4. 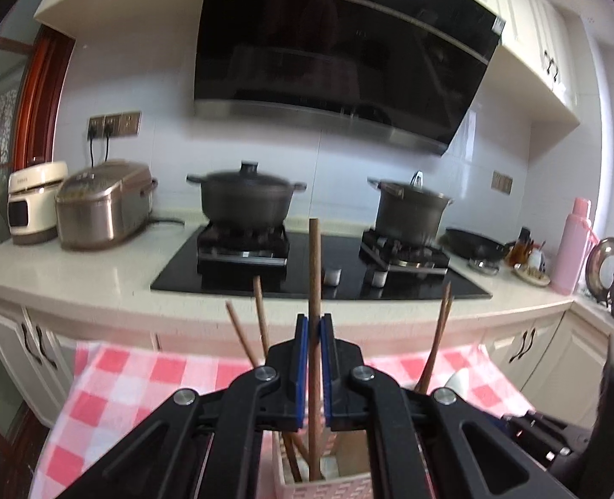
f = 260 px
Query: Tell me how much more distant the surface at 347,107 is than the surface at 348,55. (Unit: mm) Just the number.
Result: 134
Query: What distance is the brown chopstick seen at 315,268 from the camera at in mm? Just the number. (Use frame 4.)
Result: 131
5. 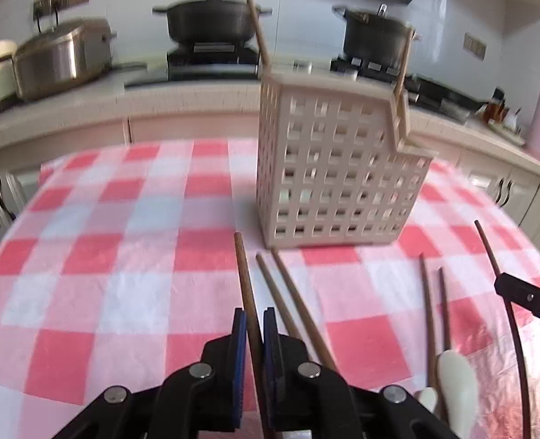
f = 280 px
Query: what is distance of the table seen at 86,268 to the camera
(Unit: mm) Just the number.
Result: 204
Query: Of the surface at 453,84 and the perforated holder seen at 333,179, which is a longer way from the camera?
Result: surface at 453,84
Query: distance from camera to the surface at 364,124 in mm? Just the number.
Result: 182
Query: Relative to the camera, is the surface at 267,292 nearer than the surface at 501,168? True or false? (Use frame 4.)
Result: true
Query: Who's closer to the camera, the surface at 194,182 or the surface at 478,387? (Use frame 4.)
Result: surface at 478,387
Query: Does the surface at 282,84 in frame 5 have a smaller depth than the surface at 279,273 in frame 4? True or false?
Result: true
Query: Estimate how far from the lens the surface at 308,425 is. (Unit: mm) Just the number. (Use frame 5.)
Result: 59
